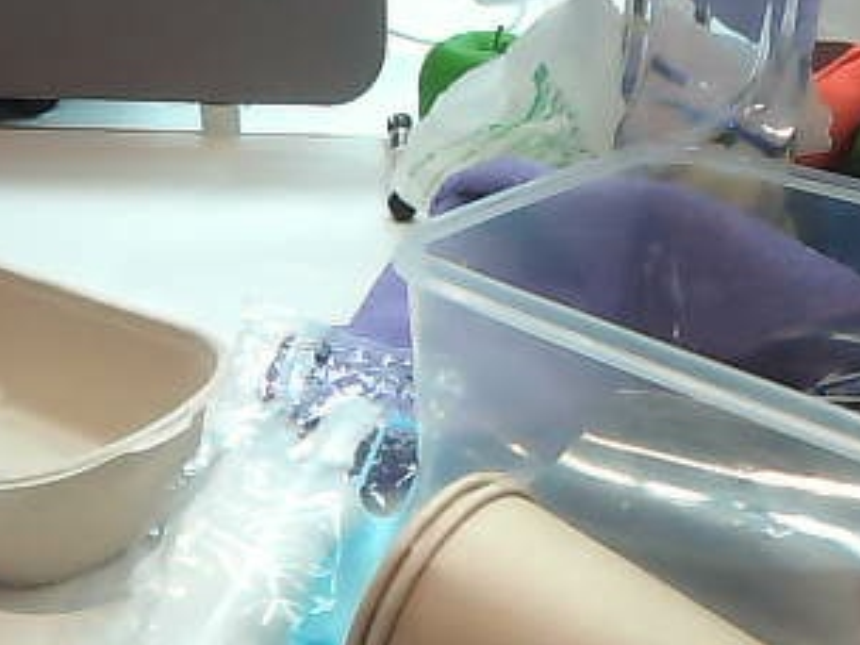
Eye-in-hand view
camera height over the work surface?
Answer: 23.0 cm
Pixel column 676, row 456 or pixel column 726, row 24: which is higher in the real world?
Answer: pixel column 726, row 24
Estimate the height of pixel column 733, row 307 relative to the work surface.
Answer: 5.4 cm
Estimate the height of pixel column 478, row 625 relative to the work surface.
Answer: 5.7 cm
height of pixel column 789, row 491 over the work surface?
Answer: 7.5 cm
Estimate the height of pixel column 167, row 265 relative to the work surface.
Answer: 0.0 cm
